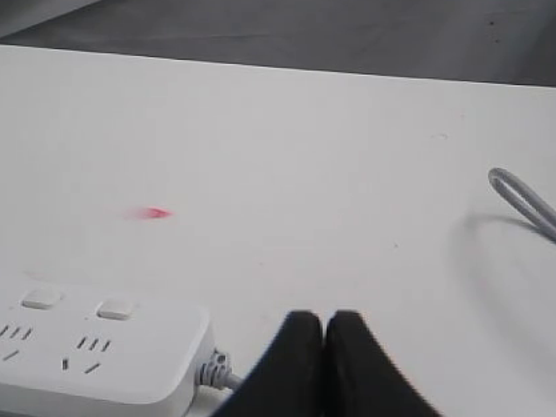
**Distance of the surface at (36, 144) from camera < 100 centimeters?**
Yes.

**Could you estimate how far the surface at (76, 223) is from the camera, in cm?**
47.2

**What's the camera's distance to the surface at (418, 207), in cm?**
48.0

**Estimate how far from the lens the surface at (196, 75) is. I need it in cm.**
69.5

**Which has the larger distance to the camera, the surface at (416, 380) or the surface at (551, 160)?**
surface at (551, 160)

